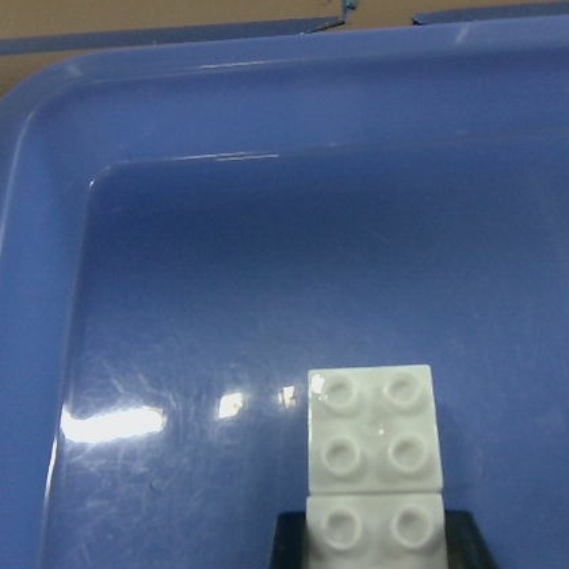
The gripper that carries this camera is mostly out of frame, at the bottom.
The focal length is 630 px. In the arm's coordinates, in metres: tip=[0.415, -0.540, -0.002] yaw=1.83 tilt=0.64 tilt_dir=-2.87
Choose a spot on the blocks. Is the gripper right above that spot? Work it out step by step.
Blocks: at (373, 514)
Spot straight below the gripper: (374, 551)
Gap right in the image ≈ -0.001 m
Gap up in the image ≈ 0.005 m
Image right, in the arm's axes = (cos(yaw), sin(yaw)) = (cos(1.83), sin(1.83)) = (-0.256, 0.967)
Image up, in the arm's axes = (-sin(yaw), cos(yaw)) = (-0.967, -0.256)
Move = gap right × image right + gap up × image up = -0.001 × (-0.256, 0.967) + 0.005 × (-0.967, -0.256) = (-0.005, -0.002) m
New position = tip + move = (0.415, -0.540) + (-0.005, -0.002) = (0.410, -0.542) m
Distance to move = √((-0.005)² + (-0.002)²) = 0.005 m
Lined up (within 0.02 m)? 0.005 < 0.02, so yes
